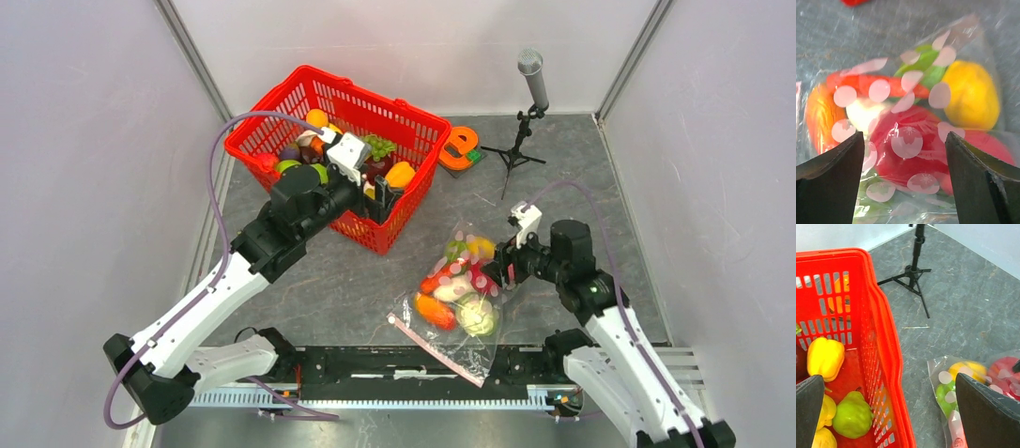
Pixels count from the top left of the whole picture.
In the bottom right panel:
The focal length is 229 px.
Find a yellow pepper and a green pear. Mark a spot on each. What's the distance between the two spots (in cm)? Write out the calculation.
Yellow pepper: pixel (826, 357), depth ≈ 44.2 cm
Green pear: pixel (853, 414), depth ≈ 38.3 cm
Gap across the image ≈ 11.4 cm
Depth gap = 44.2 − 38.3 = 5.9 cm
Total distance = √(gap across the image² + depth gap²) = √(11.4² + 5.9²) = 12.8 cm
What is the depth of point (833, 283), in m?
0.379
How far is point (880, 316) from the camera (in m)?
0.287
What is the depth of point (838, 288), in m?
0.511
